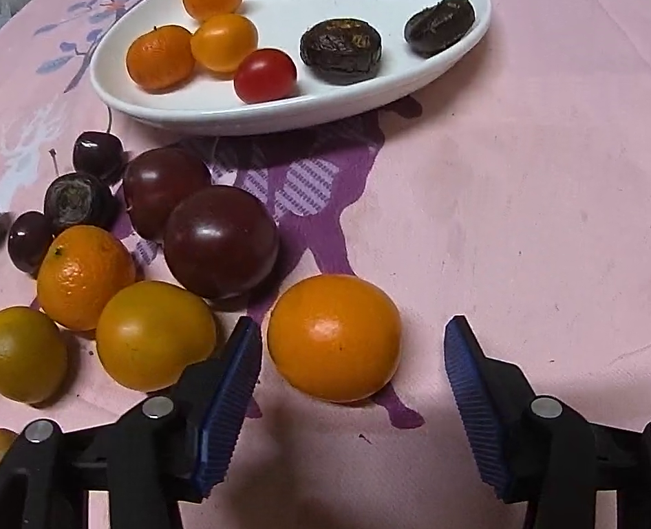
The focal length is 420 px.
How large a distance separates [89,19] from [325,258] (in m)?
0.421

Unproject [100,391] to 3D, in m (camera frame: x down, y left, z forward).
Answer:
(0.051, 0.086, 0.142)

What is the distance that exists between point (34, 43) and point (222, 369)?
1.628 ft

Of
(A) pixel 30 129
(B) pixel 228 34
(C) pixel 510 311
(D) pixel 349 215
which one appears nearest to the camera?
(C) pixel 510 311

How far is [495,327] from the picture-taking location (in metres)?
0.132

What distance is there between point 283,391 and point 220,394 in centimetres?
4.9

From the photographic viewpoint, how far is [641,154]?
15.5 cm

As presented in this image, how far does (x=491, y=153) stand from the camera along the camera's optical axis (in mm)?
173

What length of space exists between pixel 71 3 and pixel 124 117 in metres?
0.381

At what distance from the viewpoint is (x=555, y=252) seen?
0.466ft

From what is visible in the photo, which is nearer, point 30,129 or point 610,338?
point 610,338

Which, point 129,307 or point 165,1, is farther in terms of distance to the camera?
point 165,1

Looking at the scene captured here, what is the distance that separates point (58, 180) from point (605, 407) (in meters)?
0.243

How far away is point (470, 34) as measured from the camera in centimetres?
17.3

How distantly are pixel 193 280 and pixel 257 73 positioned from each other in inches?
4.17

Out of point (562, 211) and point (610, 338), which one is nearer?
point (610, 338)

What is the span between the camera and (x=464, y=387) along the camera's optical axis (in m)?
0.100

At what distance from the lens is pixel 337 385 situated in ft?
0.372

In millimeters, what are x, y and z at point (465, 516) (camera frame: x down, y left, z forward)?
(74, -38, 102)

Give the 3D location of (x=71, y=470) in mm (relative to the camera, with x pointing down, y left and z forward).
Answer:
(42, 51, 66)

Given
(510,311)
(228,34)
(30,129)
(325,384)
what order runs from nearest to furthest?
(325,384), (510,311), (228,34), (30,129)

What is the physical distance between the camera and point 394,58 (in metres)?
0.214

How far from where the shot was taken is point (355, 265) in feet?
0.512
